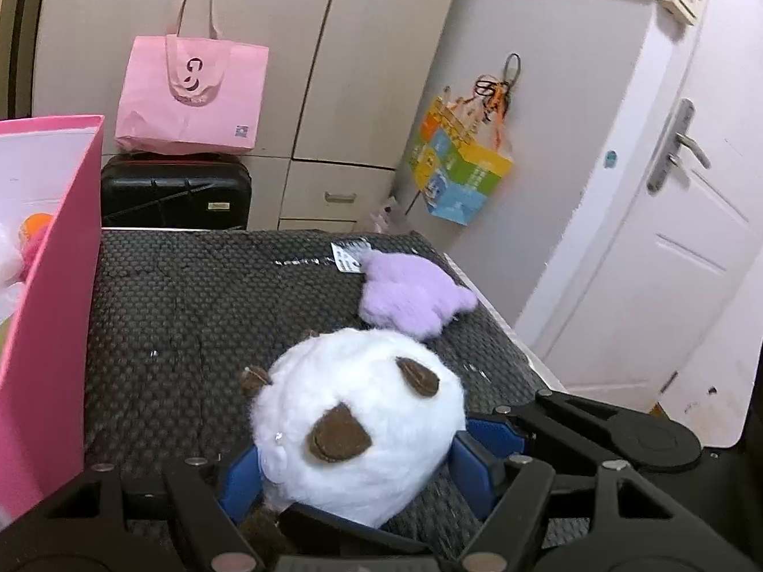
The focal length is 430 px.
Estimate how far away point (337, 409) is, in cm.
13.1
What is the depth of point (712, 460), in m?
0.12
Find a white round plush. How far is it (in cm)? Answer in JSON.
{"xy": [349, 367], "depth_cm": 13.9}
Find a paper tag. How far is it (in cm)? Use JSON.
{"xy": [345, 251], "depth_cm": 38.8}
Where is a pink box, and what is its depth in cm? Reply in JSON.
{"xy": [11, 176], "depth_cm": 24.1}
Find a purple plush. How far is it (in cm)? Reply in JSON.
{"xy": [409, 295], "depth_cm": 30.4}
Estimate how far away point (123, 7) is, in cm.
62.2
